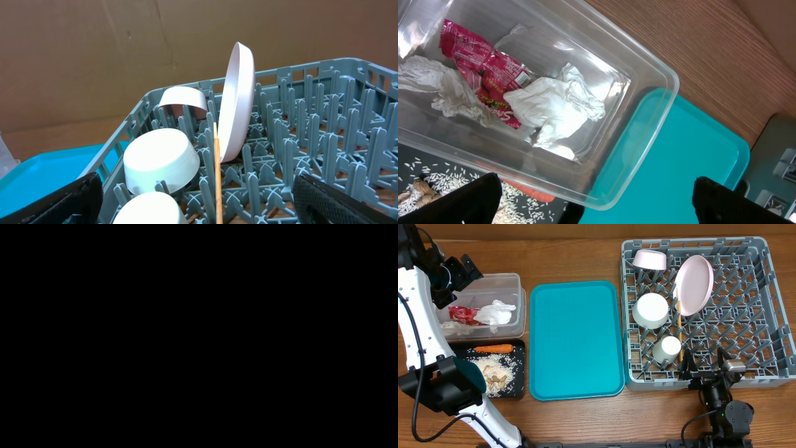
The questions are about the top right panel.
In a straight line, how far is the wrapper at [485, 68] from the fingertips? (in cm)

21.9 centimetres, roughly.

